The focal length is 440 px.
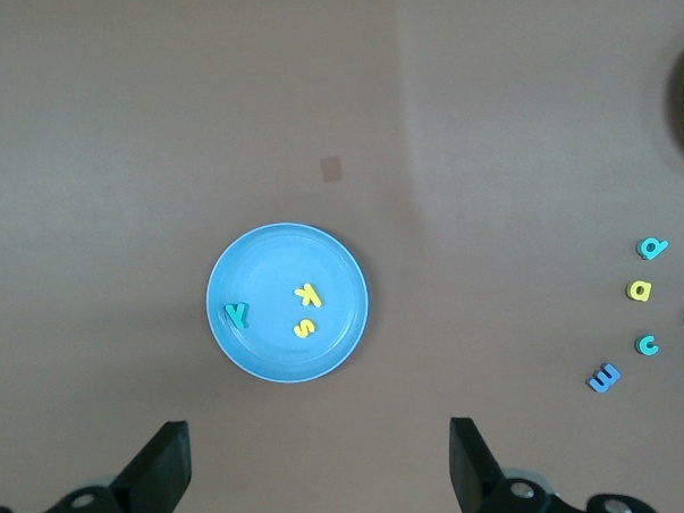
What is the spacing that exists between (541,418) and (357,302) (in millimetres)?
287

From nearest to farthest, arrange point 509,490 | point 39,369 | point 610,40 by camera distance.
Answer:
1. point 509,490
2. point 610,40
3. point 39,369

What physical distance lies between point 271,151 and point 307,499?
0.457 meters

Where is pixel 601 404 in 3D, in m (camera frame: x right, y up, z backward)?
(0.340, -0.194, -0.563)

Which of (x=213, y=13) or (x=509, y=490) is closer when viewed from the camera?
(x=509, y=490)

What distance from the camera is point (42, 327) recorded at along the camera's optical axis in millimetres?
571

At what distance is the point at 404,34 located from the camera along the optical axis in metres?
0.540

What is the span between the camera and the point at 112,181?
558 millimetres

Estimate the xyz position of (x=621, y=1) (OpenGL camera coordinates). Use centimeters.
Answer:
(34.2, 31.3, -53.3)

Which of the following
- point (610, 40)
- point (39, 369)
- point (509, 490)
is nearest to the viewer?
point (509, 490)

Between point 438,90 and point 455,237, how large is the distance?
0.604 feet

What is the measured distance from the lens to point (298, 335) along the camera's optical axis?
0.556 m

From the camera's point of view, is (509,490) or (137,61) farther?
(137,61)

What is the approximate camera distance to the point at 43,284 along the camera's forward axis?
56.7 cm

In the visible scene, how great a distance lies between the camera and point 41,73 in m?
0.551

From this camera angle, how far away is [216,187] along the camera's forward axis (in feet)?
1.823

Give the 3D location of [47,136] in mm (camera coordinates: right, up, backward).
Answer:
(-371, 150, -556)

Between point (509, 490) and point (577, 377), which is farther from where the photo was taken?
point (577, 377)

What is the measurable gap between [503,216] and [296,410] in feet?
1.193

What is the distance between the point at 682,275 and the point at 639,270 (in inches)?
2.21

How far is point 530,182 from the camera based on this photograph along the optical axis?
1.797 ft

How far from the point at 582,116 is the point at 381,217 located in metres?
0.280

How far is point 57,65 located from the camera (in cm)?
55.0
